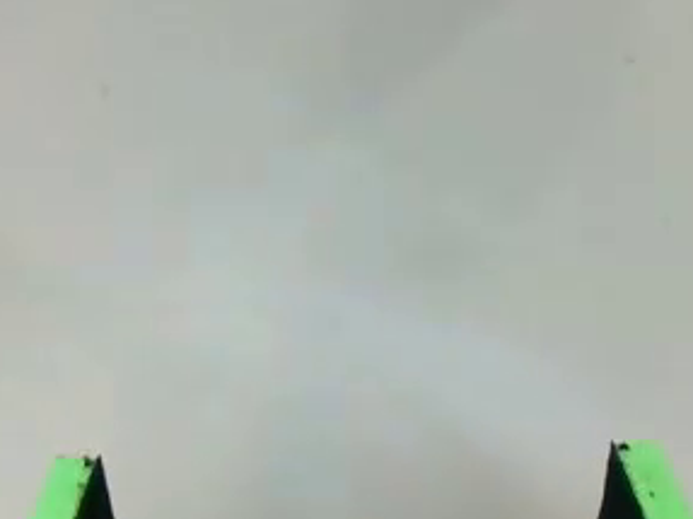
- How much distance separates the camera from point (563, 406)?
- 289 millimetres.
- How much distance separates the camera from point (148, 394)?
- 292 millimetres.
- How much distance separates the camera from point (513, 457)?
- 286 millimetres.
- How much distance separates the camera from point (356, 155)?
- 310 millimetres.
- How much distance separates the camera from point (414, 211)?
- 305 millimetres.
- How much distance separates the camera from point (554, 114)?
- 313 millimetres.
